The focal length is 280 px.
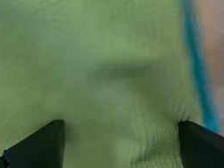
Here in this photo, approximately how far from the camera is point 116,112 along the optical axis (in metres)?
0.115

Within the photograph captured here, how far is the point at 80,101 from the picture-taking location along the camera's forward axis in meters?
0.117

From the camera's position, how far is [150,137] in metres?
0.116

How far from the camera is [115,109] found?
0.376 feet

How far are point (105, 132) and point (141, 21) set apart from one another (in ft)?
0.156

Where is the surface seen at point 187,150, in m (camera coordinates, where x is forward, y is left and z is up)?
(0.100, -0.026, -0.023)

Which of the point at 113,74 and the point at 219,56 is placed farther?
the point at 219,56

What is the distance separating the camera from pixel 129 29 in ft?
0.365

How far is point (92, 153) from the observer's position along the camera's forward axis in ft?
0.402

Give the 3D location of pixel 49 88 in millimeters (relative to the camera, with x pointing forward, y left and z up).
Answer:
(117, 26, -2)

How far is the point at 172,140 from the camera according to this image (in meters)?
0.118

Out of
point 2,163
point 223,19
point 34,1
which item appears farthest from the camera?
point 223,19

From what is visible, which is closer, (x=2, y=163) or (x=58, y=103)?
(x=2, y=163)

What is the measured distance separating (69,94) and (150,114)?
0.034m

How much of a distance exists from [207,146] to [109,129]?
0.144 feet

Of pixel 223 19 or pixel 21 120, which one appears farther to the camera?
pixel 223 19

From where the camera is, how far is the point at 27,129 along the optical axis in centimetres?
12.1

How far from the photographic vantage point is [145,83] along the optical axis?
0.114 metres

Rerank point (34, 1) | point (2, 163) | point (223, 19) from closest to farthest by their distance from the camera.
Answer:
1. point (2, 163)
2. point (34, 1)
3. point (223, 19)

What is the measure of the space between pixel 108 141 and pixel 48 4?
0.060 metres

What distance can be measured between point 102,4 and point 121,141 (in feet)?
0.184

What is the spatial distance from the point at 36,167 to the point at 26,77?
0.176ft

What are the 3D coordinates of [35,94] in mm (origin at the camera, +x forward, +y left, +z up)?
(118, 32, -5)
